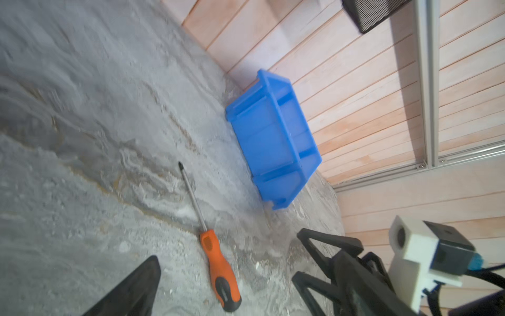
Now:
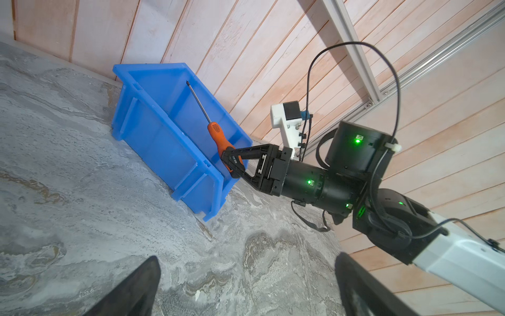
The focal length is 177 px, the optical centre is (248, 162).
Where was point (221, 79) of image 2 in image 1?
[303, 99]
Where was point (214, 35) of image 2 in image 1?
[316, 64]
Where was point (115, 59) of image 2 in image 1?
[235, 59]
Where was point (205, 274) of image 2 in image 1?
[263, 252]
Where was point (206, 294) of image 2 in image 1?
[262, 268]
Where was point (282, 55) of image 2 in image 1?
[362, 97]
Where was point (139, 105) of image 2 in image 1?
[264, 102]
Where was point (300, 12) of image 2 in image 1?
[394, 68]
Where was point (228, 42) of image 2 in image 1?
[324, 73]
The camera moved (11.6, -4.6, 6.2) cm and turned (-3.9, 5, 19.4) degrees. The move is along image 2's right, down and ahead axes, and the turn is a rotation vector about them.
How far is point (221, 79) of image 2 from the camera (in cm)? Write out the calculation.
In image 1: (303, 99)
Lens distortion: small, but non-square pixels can throw off triangulation
Estimated depth: about 45.7 cm
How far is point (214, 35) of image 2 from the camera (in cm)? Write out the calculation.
In image 1: (316, 64)
Lens distortion: small, but non-square pixels can throw off triangulation
Estimated depth: about 37.6 cm
